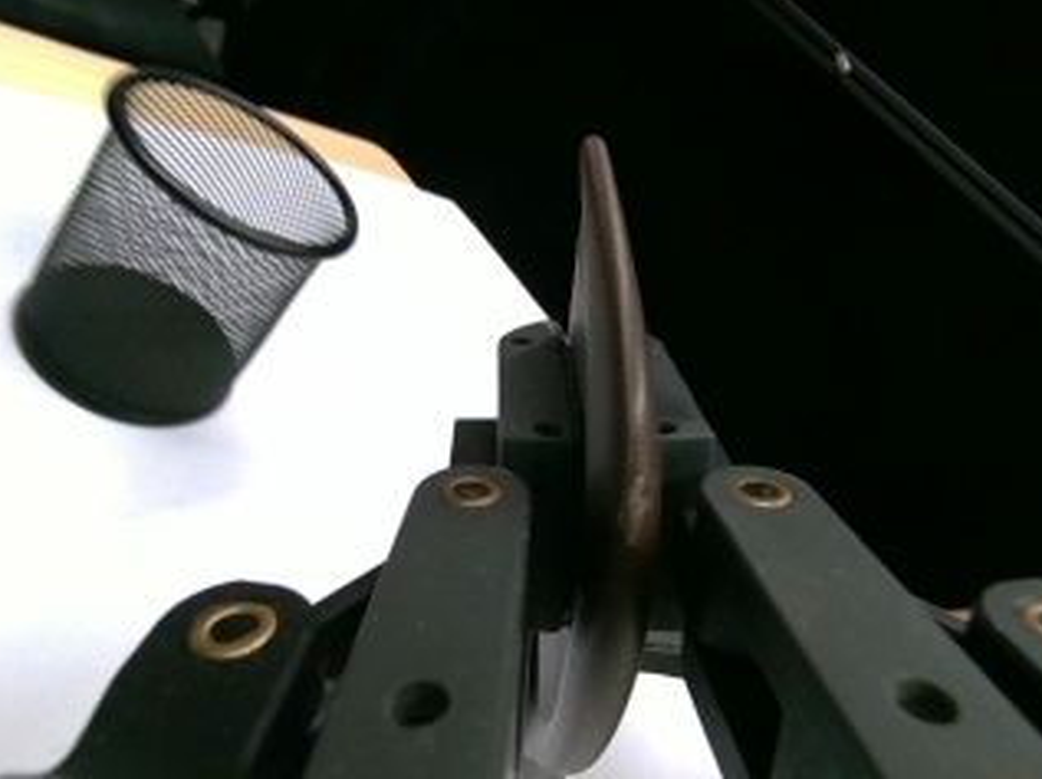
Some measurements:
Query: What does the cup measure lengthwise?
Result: Somewhere around 12.8 centimeters.
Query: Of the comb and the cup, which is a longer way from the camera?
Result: The cup is more distant.
